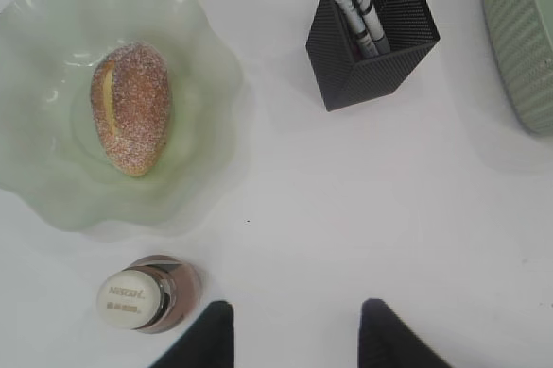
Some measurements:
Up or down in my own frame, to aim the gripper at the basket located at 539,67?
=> Up.
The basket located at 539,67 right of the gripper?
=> Yes.
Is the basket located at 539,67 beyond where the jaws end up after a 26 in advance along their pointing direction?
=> No.
